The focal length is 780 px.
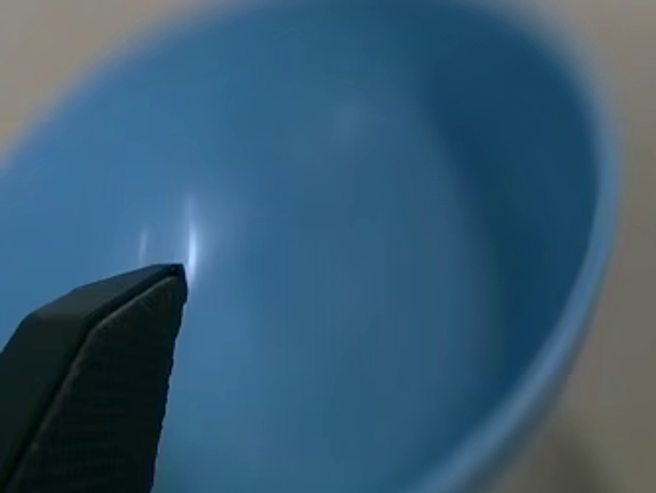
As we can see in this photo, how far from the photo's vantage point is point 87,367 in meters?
0.073

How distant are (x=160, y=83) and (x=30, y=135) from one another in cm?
3.4

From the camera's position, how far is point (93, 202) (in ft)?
0.648

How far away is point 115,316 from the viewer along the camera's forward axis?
81mm

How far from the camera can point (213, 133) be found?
205 millimetres

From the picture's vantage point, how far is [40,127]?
0.191 metres

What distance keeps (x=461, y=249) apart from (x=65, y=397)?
12.1 centimetres

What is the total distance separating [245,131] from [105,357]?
0.442 feet

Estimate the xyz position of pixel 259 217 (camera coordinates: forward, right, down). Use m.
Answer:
(0.206, -0.018, -0.008)

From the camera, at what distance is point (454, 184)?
0.605ft

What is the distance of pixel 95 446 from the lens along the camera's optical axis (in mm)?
74

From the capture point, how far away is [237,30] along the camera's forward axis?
7.70 inches

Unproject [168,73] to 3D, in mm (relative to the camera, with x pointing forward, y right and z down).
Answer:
(199, -40, -44)

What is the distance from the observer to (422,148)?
19.2cm

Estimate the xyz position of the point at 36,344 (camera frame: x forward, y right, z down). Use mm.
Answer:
(75, -27, 9)

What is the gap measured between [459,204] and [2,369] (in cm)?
12.7
